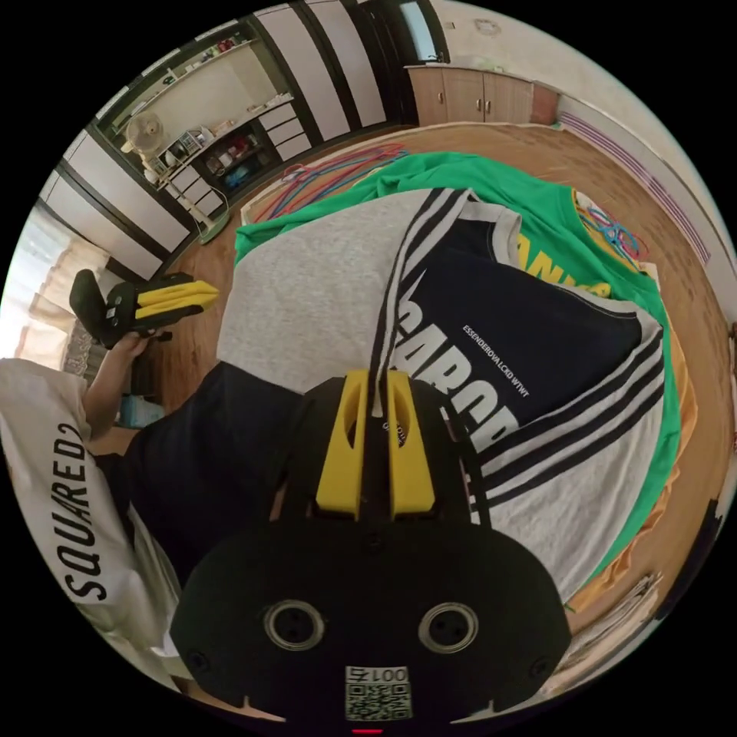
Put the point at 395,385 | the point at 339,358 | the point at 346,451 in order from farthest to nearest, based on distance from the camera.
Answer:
the point at 339,358, the point at 395,385, the point at 346,451

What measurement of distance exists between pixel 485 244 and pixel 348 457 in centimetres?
26.2

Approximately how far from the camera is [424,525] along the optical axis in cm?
4.8

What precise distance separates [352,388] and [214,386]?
215mm

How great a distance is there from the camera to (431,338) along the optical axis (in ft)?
0.584

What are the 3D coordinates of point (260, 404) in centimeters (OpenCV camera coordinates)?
(-10.4, 2.7, 18.6)

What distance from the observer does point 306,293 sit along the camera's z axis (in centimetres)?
19.3

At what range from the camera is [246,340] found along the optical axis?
195mm

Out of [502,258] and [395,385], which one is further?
[502,258]

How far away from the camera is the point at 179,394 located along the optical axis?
117.1 cm

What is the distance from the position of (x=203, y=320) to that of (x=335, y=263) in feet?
5.274

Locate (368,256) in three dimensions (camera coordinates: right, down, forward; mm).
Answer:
(-3, -116, 191)

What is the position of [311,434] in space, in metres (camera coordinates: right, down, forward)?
(-0.023, 0.022, 0.079)

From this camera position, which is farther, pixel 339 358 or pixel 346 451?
pixel 339 358

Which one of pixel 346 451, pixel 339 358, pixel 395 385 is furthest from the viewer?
pixel 339 358

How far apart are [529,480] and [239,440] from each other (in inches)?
10.35

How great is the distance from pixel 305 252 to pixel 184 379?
1.597 metres

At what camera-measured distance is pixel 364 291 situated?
0.610ft

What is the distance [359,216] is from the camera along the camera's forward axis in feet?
0.663

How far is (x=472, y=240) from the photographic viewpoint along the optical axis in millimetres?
203

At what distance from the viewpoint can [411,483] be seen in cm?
6.4

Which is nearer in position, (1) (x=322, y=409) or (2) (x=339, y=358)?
(1) (x=322, y=409)

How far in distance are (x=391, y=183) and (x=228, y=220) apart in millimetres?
2323
